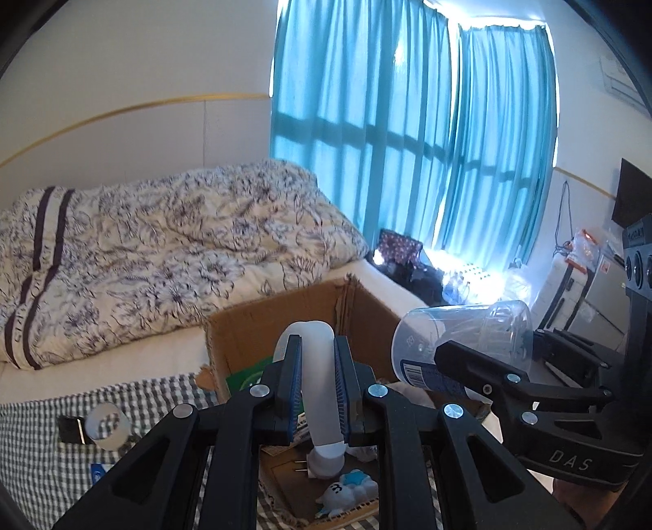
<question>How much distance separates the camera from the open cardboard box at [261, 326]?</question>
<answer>The depth is 340 mm.</answer>
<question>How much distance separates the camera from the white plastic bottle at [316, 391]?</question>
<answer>The depth is 109 mm.</answer>
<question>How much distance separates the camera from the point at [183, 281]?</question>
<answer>The depth is 487 mm.</answer>
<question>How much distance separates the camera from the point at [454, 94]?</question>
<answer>The depth is 1431 mm.</answer>
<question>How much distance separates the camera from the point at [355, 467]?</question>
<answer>The depth is 256 mm.</answer>
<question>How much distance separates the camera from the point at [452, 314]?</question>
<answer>The depth is 140 mm.</answer>
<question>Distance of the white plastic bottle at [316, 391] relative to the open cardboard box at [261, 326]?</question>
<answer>roughly 244 mm</answer>
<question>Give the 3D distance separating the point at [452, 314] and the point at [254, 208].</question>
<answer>It comes to 631 mm.</answer>
